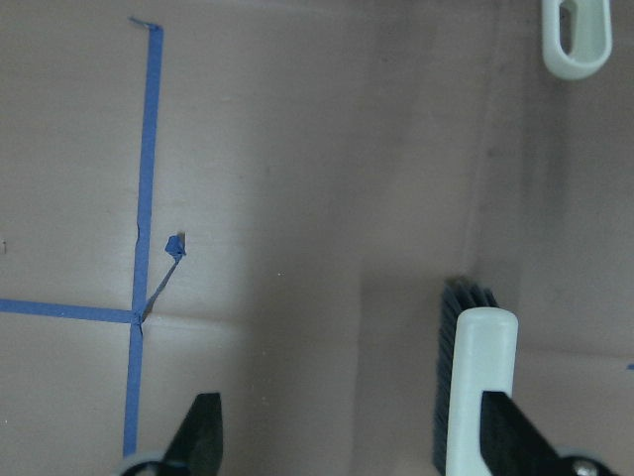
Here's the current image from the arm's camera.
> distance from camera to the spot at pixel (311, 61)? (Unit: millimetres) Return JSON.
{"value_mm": 323}
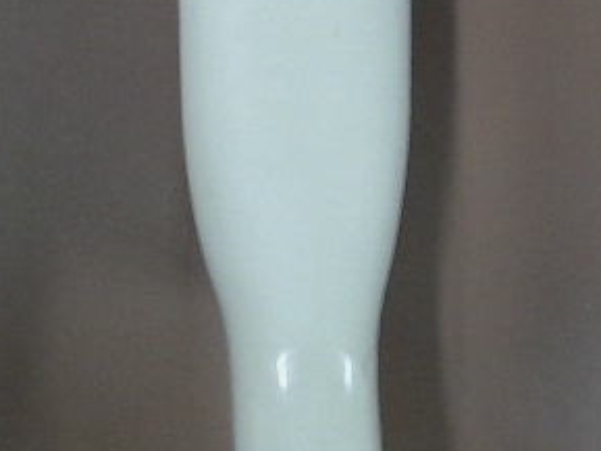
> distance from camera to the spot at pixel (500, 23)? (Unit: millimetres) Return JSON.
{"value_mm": 224}
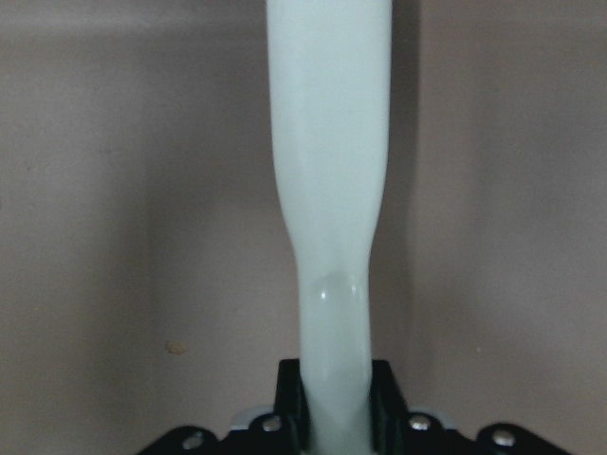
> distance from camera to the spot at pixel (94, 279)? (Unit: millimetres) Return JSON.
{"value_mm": 212}
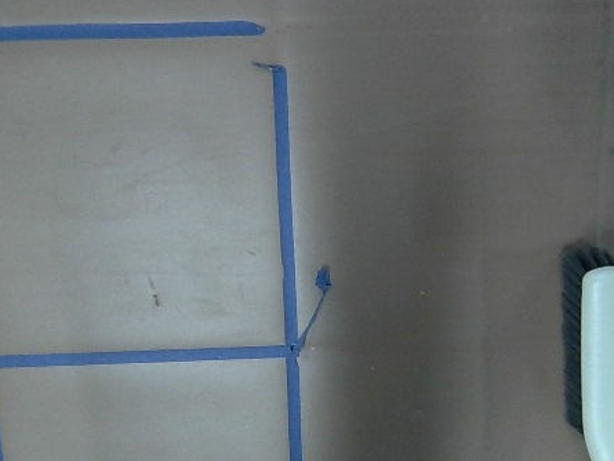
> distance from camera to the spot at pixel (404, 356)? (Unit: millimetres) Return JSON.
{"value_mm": 493}
